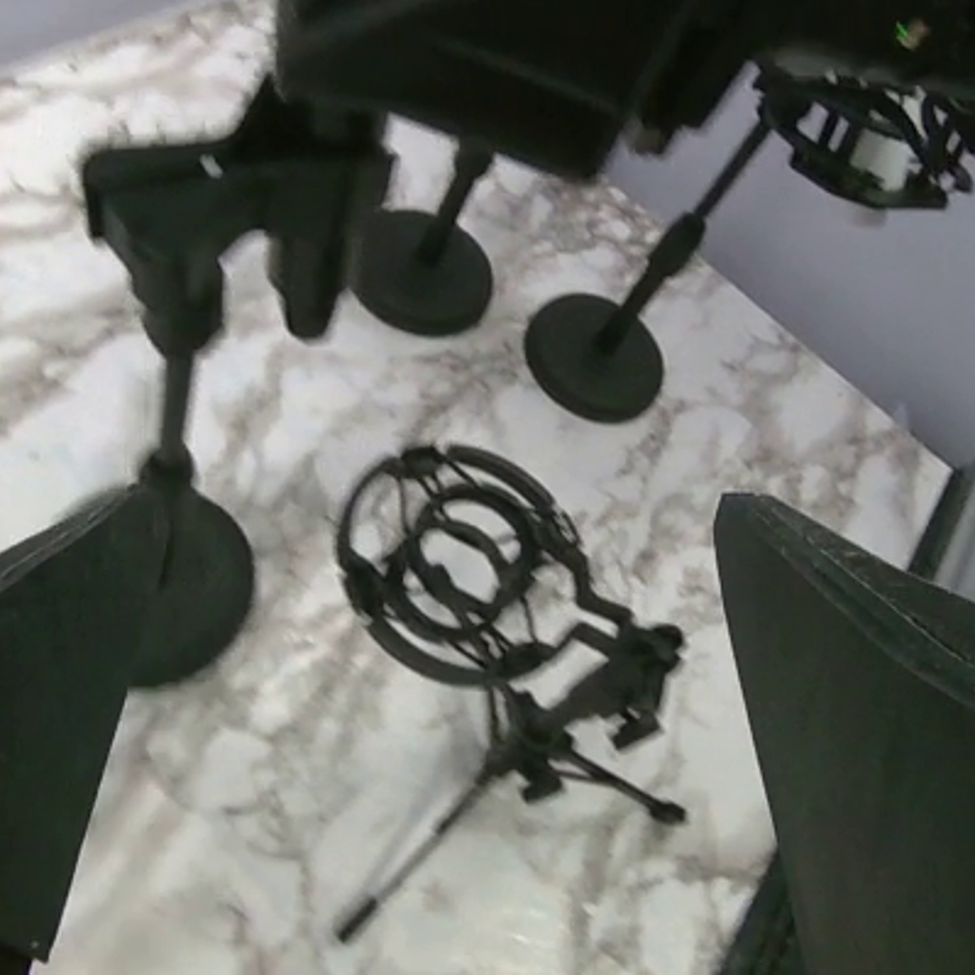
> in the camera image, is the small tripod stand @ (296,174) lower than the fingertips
no
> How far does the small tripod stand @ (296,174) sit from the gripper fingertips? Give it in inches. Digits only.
5.4
